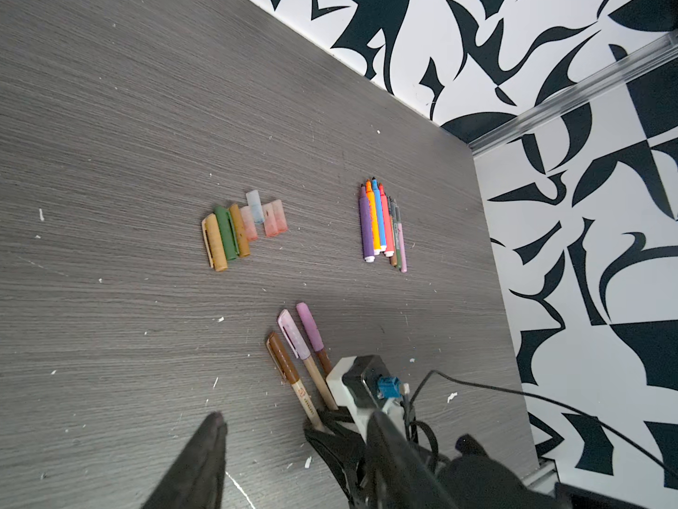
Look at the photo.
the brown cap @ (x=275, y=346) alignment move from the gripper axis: Left by 1.8 centimetres, down by 15.5 centimetres.
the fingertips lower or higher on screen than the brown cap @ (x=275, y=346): Lower.
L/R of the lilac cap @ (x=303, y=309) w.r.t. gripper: Right.
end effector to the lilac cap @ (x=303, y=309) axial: 25.1 centimetres.
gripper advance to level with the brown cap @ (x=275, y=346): 20.7 centimetres.
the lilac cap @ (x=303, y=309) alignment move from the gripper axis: Right by 1.5 centimetres, down by 14.0 centimetres.
